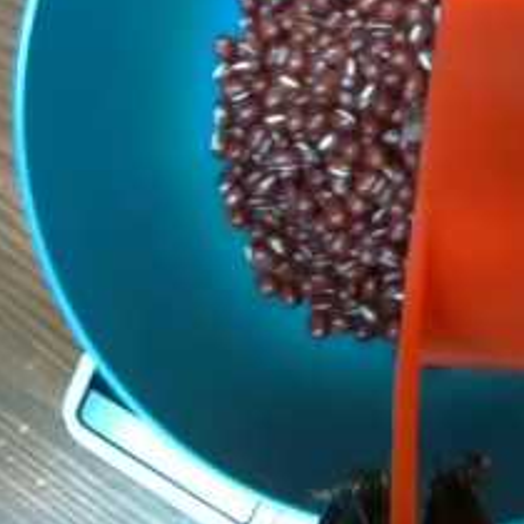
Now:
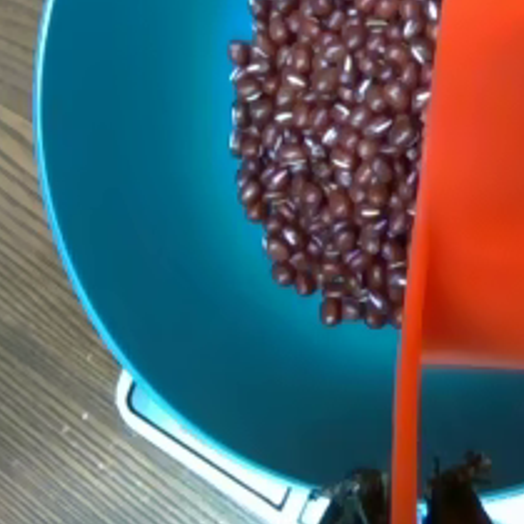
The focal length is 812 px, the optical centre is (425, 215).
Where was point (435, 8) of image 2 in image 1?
[440, 11]
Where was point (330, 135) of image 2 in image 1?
[328, 141]
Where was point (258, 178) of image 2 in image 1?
[243, 182]
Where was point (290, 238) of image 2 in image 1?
[276, 246]
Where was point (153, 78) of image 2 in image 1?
[136, 73]
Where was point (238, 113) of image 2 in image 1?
[222, 113]
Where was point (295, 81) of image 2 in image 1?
[287, 81]
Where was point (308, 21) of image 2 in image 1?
[303, 19]
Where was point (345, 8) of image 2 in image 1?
[344, 8]
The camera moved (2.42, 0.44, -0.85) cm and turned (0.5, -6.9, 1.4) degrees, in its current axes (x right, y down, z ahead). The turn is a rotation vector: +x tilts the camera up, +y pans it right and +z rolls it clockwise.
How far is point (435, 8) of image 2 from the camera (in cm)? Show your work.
In image 1: (440, 11)
Lens distortion: small
Without the rotation = (440, 11) rotated by (-0.5, 6.9, -1.4) degrees = (533, 15)
Disparity in x = 533 - 435 = 98 px
Pixels from centre = 533 - 425 = 108 px
Depth = (focal length · move right - pixels from centre · move ahead) / disparity = (812 · 2.42 - 108 · (-0.85)) / 98 = (1965.04 - (-91.8)) / 98 = 2056.84 / 98 = 21.0 cm
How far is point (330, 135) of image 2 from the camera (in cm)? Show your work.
In image 1: (328, 141)
Lens distortion: small
Without the rotation = (328, 141) rotated by (-0.5, 6.9, -1.4) degrees = (425, 150)
Disparity in x = 425 - 330 = 95 px
Pixels from centre = 425 - 425 = 0 px
Depth = (focal length · move right - pixels from centre · move ahead) / disparity = (812 · 2.42 - 0 · (-0.85)) / 95 = (1965.04 - 0) / 95 = 1965.04 / 95 = 20.7 cm
